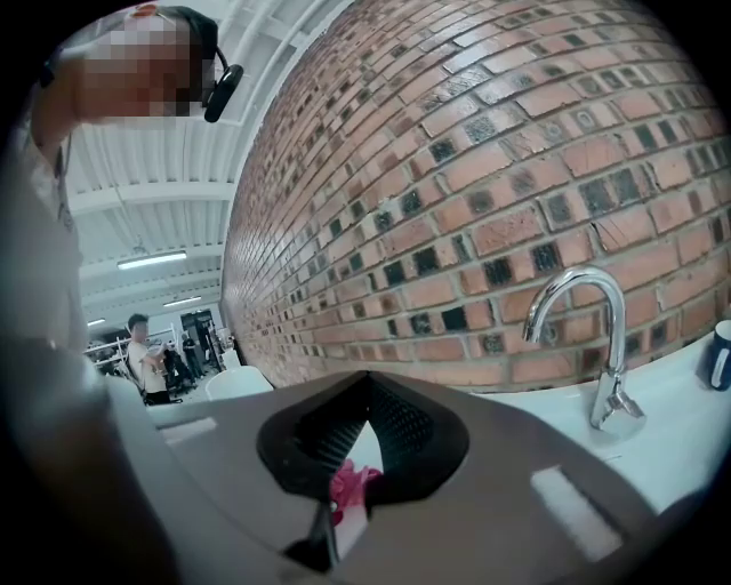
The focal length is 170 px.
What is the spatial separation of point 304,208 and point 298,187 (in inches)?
3.92

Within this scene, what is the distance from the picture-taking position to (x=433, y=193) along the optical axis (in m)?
0.288

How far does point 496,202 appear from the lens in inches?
8.81

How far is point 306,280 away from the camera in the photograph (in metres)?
0.628

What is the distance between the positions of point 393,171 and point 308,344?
27.71 inches

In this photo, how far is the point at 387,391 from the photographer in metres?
0.083

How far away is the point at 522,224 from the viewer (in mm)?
205

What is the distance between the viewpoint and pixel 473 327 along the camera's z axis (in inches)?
11.23

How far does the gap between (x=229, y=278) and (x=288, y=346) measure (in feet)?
7.591

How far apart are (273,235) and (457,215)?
0.821 m

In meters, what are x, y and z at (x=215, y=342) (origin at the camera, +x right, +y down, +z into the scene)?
(-3.279, 1.147, 2.915)

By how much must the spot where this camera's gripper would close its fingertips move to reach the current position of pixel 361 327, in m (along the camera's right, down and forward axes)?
(-0.011, 0.055, 0.370)

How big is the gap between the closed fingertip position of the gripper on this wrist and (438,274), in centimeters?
26.3

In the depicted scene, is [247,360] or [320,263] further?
[247,360]

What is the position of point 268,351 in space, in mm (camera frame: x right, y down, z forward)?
(-818, 517, 1270)

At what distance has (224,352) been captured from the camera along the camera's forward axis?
9.510 ft

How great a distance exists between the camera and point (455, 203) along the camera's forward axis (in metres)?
0.267

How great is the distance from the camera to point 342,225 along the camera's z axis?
0.454 metres

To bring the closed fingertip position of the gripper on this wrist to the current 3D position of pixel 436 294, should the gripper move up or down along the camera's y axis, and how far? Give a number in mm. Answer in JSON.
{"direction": "up", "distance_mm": 43}

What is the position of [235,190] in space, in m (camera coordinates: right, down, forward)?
(-1.362, -1.018, 1.382)

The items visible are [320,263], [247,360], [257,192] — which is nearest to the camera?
[320,263]

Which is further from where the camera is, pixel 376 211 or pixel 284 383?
pixel 284 383

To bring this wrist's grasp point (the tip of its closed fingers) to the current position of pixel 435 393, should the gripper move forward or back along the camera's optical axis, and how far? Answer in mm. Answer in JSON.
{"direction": "back", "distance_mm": 33}

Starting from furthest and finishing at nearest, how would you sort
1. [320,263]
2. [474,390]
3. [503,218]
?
[320,263] > [474,390] > [503,218]

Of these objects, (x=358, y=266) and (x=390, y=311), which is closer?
(x=390, y=311)

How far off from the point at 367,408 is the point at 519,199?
33.6cm

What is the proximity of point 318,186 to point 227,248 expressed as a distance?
2.425 meters
